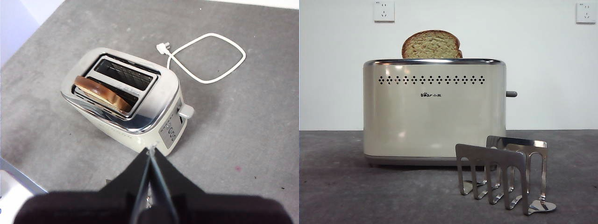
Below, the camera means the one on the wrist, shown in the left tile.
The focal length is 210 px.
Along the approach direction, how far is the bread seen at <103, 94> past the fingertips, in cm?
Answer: 22.5 centimetres ahead.
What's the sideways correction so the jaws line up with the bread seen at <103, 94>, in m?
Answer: Best guess: 0.082 metres to the left.
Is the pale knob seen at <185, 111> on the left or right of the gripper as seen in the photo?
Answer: Easy: right.
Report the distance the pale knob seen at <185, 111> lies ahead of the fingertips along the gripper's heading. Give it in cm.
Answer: Still 26.4 centimetres.
